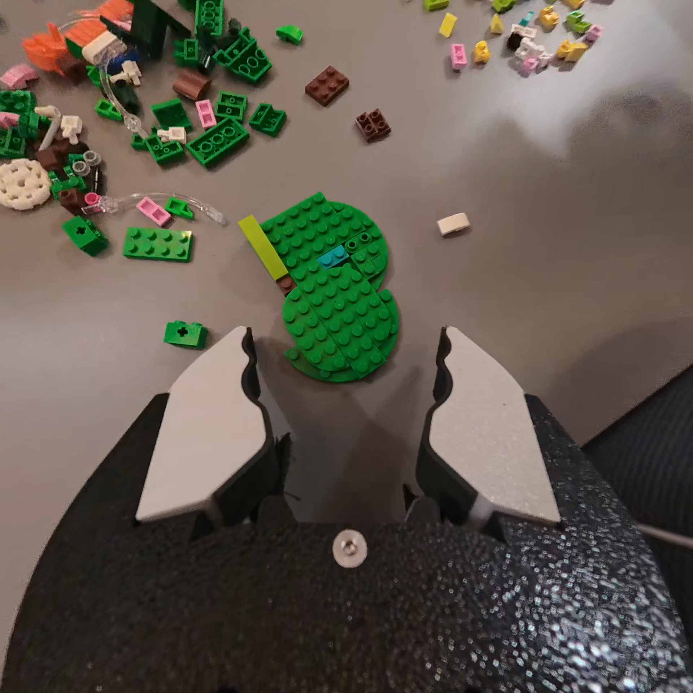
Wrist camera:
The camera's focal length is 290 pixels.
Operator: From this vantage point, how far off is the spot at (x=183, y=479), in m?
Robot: Roughly 0.064 m
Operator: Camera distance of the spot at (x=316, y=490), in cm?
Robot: Roughly 13.5 cm
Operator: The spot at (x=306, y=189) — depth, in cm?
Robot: Roughly 16.7 cm
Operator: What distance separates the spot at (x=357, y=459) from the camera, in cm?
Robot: Roughly 13.9 cm
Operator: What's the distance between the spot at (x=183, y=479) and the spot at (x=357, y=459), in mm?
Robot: Roughly 89 mm
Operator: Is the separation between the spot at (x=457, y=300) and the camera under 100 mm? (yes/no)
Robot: No
